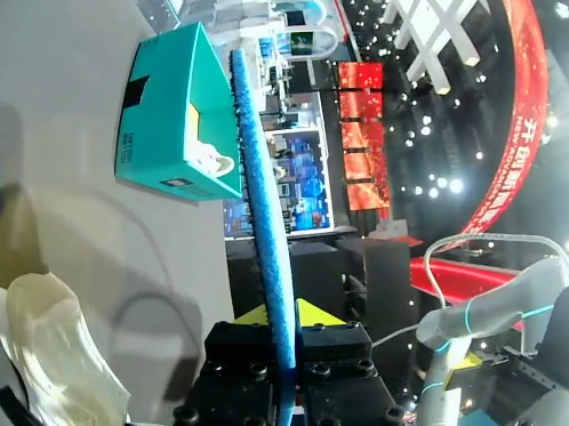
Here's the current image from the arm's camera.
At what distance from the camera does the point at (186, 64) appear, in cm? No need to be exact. 33cm.
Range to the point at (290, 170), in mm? 6668mm.
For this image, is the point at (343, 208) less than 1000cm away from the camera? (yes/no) Yes.
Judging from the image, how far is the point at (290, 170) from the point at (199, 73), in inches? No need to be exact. 246in.
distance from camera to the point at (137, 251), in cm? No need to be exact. 38cm.
